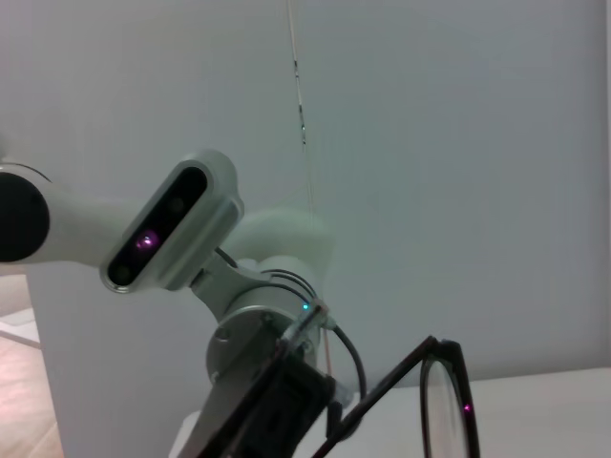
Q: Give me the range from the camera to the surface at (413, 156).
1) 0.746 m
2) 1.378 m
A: 1)
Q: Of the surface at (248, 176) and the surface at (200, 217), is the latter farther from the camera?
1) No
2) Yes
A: 1)
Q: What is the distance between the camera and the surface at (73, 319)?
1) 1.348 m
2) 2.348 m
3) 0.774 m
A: 3)
